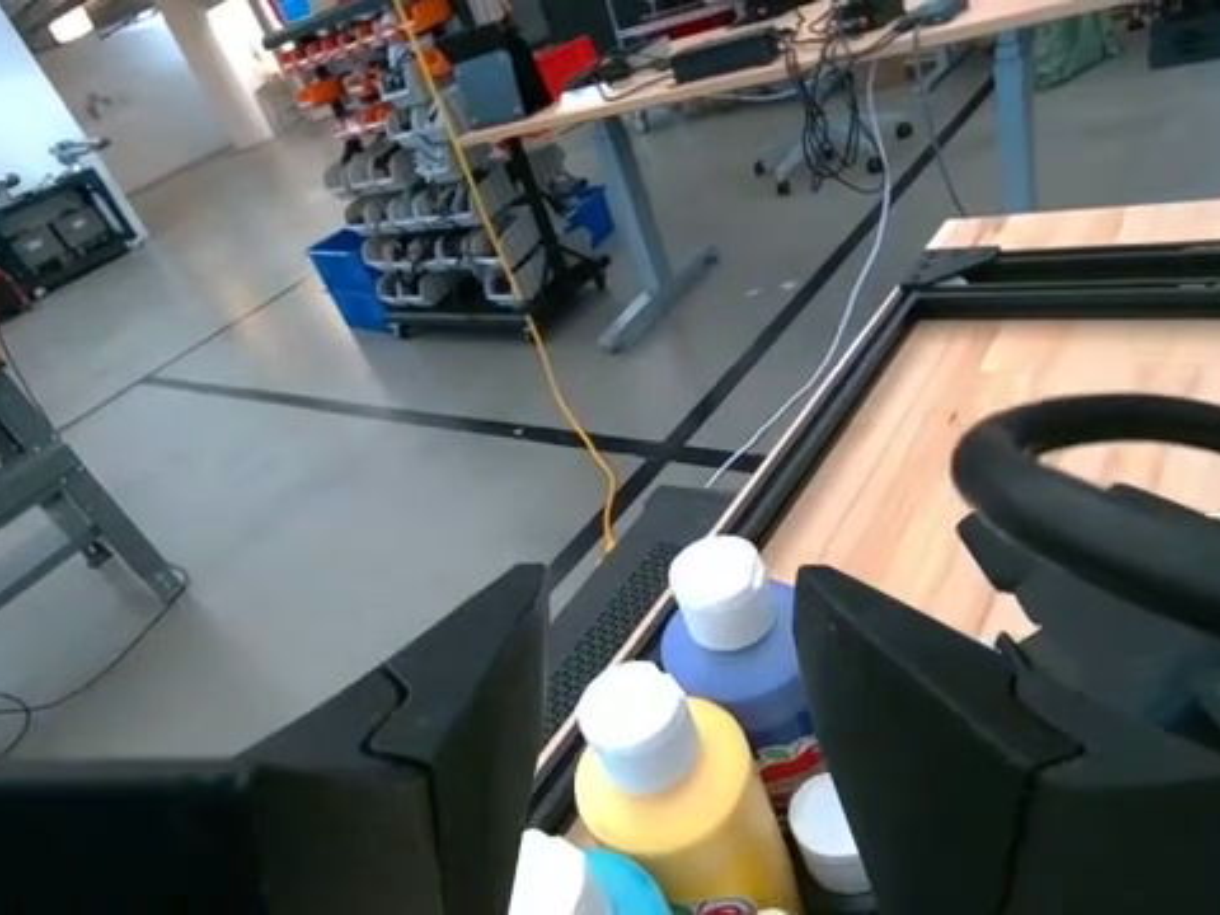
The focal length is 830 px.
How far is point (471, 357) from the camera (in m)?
3.12
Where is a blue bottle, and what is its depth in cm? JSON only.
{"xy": [728, 636], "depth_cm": 23.8}
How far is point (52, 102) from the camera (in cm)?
547.0
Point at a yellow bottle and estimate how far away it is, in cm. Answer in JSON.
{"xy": [677, 812], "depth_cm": 20.8}
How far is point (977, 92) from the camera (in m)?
3.61
